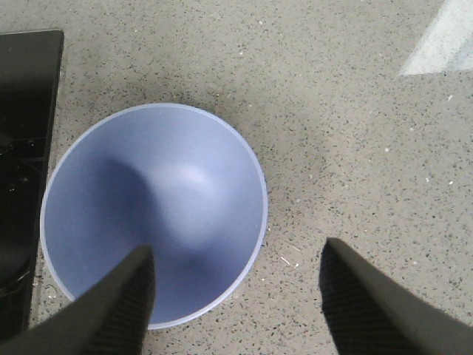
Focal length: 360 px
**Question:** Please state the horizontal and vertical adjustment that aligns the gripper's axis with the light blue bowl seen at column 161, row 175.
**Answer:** left 6.4 centimeters, down 4.1 centimeters

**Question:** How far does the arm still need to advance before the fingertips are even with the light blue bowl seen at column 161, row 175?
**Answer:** 18.7 centimeters

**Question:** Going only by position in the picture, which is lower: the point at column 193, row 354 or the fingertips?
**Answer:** the point at column 193, row 354

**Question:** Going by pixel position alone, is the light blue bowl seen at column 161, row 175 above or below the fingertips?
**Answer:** above

